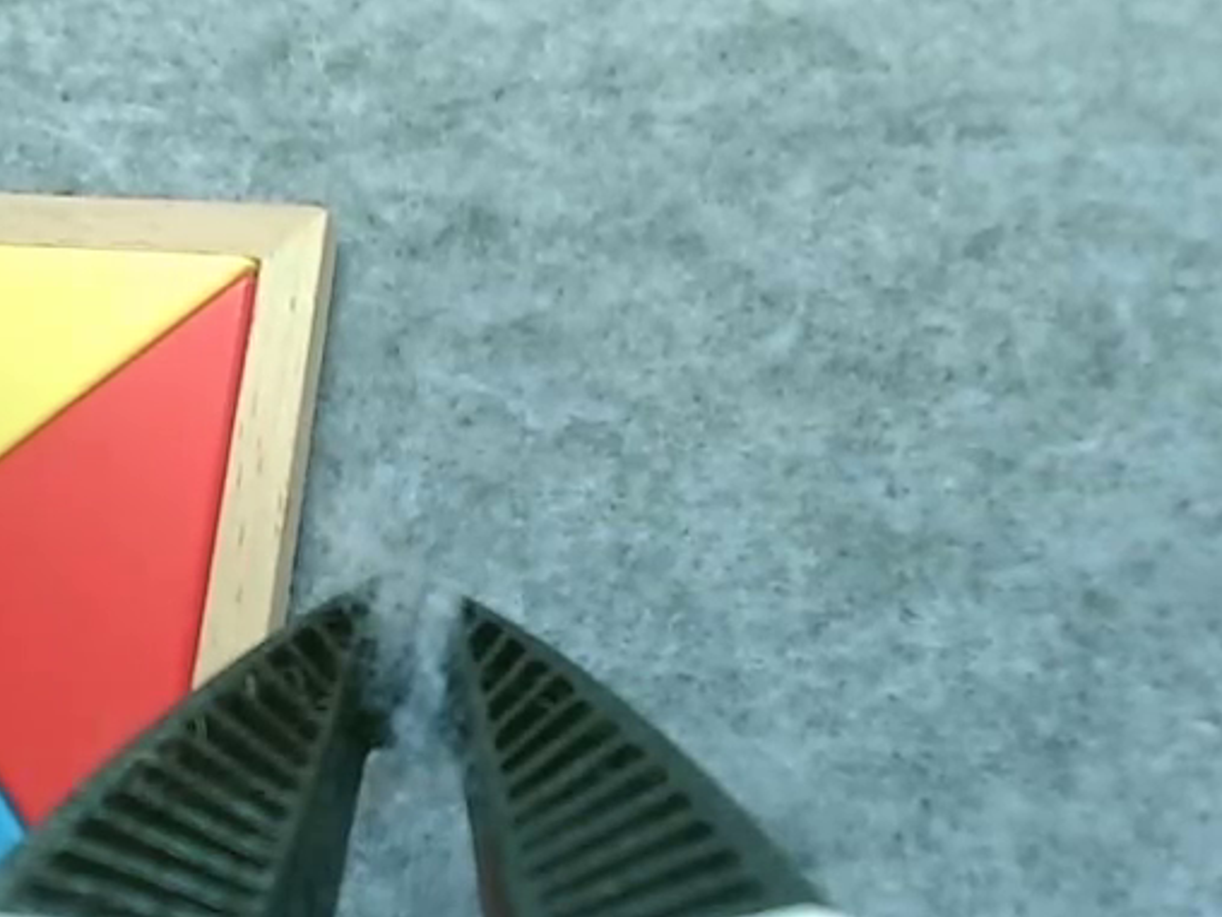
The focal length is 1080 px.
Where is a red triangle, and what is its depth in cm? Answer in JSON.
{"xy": [49, 593], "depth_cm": 15.0}
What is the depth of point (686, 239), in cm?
17.3
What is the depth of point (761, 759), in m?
0.148
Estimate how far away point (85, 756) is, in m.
0.143
